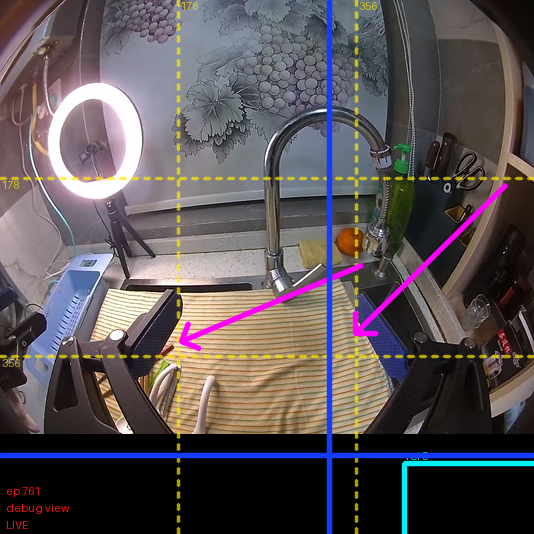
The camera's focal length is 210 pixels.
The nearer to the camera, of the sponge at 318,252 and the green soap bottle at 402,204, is the green soap bottle.
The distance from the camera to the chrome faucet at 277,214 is 12.8 inches.
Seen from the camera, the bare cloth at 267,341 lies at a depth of 11.7 inches.
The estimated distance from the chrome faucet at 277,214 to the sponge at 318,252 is 8.0 inches.
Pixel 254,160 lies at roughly 18.8 inches from the camera.
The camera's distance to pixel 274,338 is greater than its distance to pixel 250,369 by 1.6 inches.
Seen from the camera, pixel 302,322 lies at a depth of 12.7 inches.
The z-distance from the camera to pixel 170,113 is 15.3 inches.
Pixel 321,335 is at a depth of 11.8 inches.
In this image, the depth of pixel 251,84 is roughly 14.6 inches.
